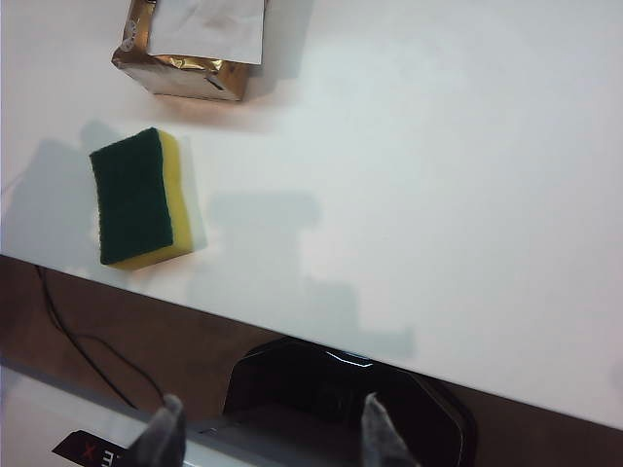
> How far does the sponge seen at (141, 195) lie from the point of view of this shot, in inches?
It's 14.4 in away.
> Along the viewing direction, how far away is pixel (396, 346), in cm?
Pixel (396, 346) sits about 30.1 cm away.
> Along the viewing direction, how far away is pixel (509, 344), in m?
0.278 m.
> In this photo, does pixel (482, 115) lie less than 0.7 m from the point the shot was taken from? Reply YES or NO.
YES.
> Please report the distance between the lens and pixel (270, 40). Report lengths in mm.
The depth is 375 mm.
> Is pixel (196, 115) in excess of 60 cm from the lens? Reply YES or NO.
NO.
